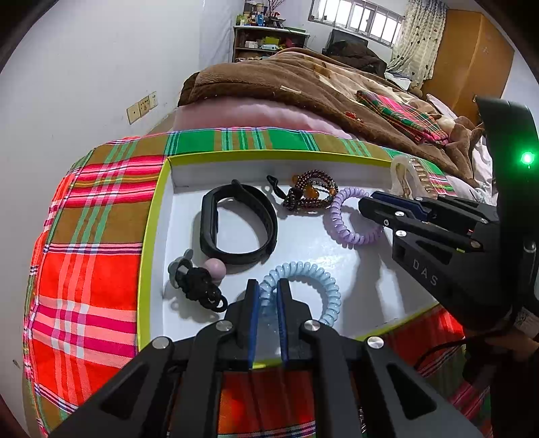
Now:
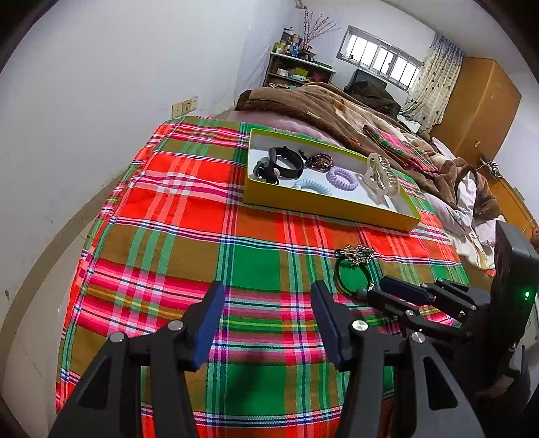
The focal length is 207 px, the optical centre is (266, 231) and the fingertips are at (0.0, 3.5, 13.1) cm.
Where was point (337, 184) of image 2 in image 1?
[348, 241]
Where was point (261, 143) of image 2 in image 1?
[193, 177]
